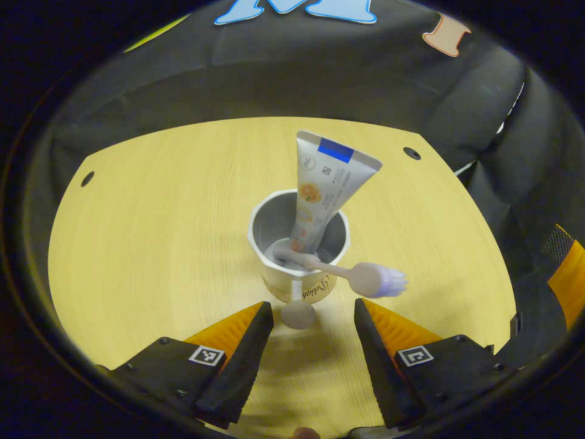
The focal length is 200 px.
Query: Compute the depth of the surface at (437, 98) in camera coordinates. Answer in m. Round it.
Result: 0.24 m
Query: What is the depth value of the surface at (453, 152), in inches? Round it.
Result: 13 in
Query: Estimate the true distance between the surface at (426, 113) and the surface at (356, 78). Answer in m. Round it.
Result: 0.17 m
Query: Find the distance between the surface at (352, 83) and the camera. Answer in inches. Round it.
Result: 12 in
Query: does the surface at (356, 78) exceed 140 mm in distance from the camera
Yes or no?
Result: Yes
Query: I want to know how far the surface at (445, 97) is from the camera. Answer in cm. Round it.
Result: 22 cm
